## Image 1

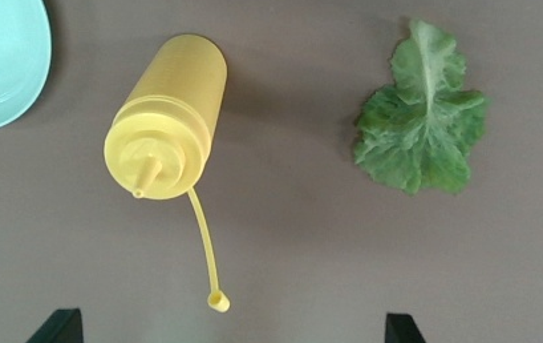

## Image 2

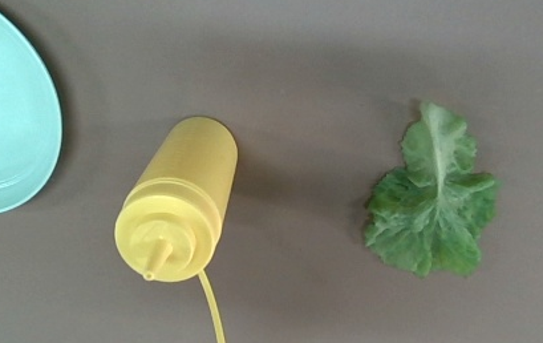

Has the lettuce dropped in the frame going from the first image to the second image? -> yes
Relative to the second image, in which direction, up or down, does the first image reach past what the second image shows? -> down
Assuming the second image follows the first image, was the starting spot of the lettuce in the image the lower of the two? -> no
